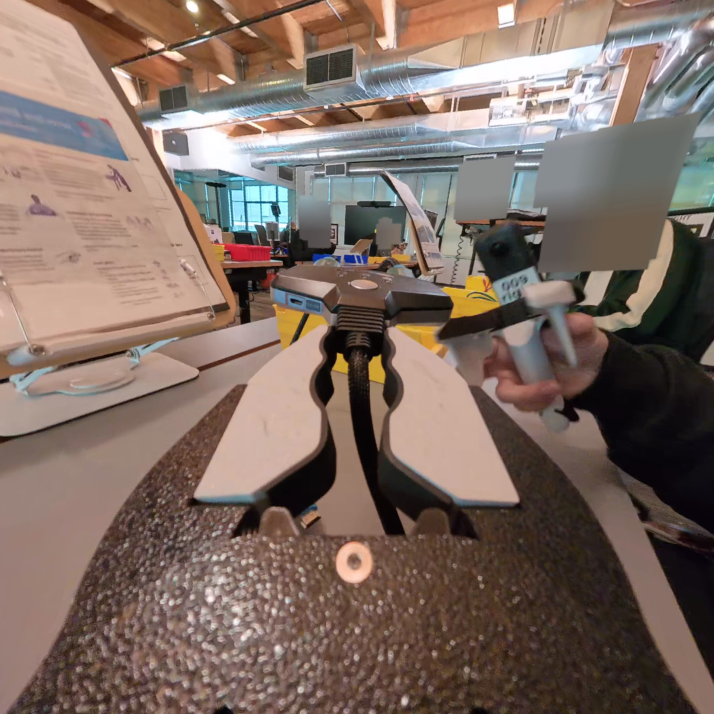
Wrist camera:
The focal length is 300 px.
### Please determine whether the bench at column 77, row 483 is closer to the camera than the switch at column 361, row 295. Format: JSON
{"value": false}

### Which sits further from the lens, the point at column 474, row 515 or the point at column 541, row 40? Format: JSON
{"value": "point at column 541, row 40"}

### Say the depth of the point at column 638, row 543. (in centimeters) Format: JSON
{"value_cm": 25}

